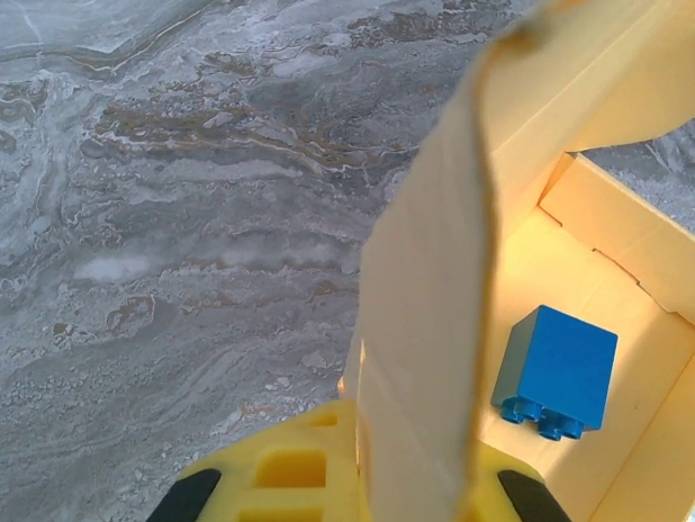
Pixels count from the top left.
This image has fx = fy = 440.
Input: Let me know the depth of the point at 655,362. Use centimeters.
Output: Around 20 centimeters
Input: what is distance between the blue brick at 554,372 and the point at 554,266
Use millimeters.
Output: Around 68 millimeters
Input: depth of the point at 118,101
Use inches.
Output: Around 10 inches
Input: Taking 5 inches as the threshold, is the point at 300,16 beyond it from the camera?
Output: Yep
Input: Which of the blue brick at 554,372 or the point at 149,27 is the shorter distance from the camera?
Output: The blue brick at 554,372
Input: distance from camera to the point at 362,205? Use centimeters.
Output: Around 23 centimeters
